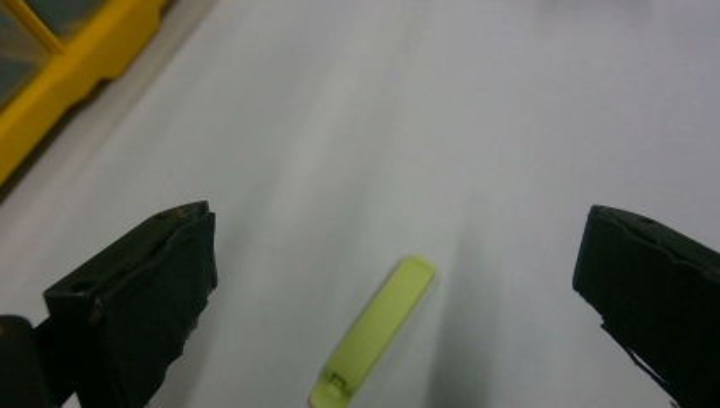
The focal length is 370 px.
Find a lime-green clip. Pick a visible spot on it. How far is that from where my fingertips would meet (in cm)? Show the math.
Where the fingertips would meet: at (393, 225), depth ≈ 11.2 cm
Lime-green clip: at (355, 356), depth ≈ 12.5 cm
Ahead = object depth - fingertip depth = 12.5 - 11.2 = 1.3 cm
Right of the fingertips ≈ -1.2 cm
Down from the fingertips ≈ 4.5 cm
Straight-line distance = √(ahead² + right² + down²) = √(1.3² + (-1.2)² + 4.5²) = 4.8 cm
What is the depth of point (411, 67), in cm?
20.9
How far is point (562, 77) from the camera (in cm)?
19.8
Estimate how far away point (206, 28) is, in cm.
23.9
